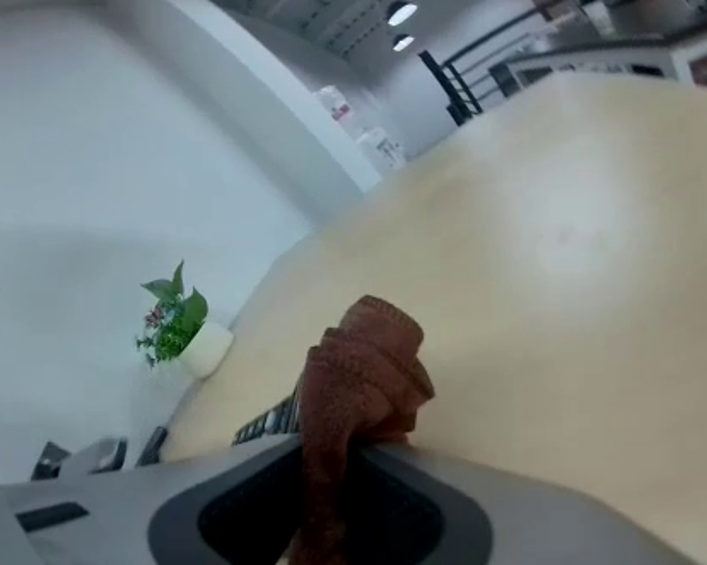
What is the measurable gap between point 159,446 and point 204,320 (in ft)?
0.90

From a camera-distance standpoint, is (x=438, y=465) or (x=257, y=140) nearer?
(x=438, y=465)

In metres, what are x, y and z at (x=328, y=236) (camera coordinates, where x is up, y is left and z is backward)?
(0.112, 0.059, -0.617)

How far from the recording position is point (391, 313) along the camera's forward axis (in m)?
0.11

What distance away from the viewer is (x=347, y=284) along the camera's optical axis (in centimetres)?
34.9

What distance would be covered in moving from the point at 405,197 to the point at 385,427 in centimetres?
42.2

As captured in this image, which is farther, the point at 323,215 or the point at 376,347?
the point at 323,215

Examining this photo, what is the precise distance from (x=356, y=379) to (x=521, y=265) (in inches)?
6.00

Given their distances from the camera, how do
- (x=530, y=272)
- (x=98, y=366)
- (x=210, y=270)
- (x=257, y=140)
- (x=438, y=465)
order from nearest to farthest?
(x=438, y=465)
(x=530, y=272)
(x=98, y=366)
(x=210, y=270)
(x=257, y=140)

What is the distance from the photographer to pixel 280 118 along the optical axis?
43.07 inches

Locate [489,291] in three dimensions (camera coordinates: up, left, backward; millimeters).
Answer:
(-5, -98, -178)

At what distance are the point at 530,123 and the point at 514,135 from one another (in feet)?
0.12

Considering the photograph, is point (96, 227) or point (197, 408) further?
point (96, 227)

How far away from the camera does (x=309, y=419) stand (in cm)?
9.1

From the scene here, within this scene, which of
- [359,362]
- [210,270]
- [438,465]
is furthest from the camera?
[210,270]

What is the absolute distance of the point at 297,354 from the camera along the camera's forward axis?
0.977 ft

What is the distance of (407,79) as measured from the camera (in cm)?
400.9

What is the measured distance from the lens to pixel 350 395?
9.4cm

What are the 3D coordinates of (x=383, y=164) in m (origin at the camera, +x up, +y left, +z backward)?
(0.852, -0.222, -1.800)

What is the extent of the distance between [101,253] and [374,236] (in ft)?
2.11

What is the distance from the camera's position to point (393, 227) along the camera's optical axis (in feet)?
1.26

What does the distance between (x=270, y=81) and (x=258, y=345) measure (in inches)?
51.80

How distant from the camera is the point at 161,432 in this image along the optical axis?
377 millimetres
